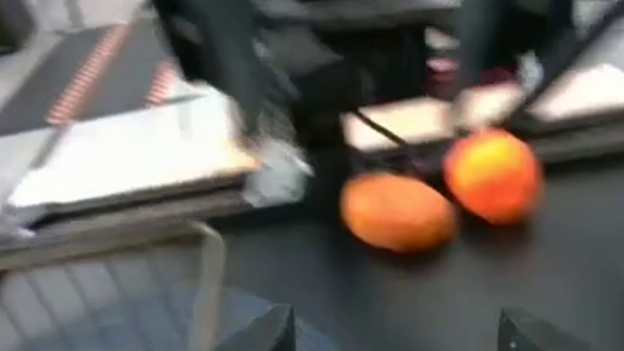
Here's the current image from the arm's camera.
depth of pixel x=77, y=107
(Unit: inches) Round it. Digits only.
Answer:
110
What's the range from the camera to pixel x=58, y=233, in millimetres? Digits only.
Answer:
585
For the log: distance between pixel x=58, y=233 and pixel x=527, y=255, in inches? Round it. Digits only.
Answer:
18
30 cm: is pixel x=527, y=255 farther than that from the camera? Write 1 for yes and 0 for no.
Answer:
1
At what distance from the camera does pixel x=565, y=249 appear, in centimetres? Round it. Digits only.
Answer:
44
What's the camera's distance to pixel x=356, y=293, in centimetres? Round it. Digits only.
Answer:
45
